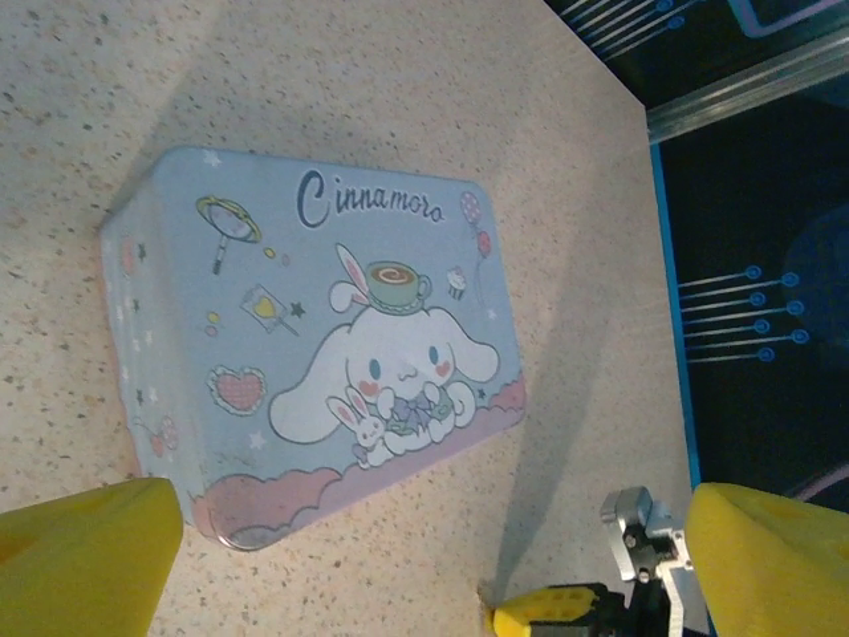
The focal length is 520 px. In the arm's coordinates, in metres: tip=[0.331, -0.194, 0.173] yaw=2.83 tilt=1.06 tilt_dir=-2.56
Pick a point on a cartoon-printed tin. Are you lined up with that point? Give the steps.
Cartoon-printed tin: at (320, 333)
Where the gripper would land, going straight down: (213, 488)
Offset right in the image ≈ 0.032 m
Offset up in the image ≈ 0.052 m
Image right, in the arm's axes = (cos(yaw), sin(yaw)) = (cos(2.83), sin(2.83)) = (-0.952, 0.307)
Image up, in the arm's axes = (-sin(yaw), cos(yaw)) = (-0.307, -0.952)
Move = offset right * image right + offset up * image up = 0.032 * (-0.952, 0.307) + 0.052 * (-0.307, -0.952) = (-0.046, -0.040) m
Target = tip + move = (0.331, -0.194) + (-0.046, -0.040) = (0.285, -0.234) m
Distance to move = sqrt((-0.046)^2 + (-0.040)^2) = 0.061 m
Lined up (within 0.02 m)? 0.061 >= 0.02, so no
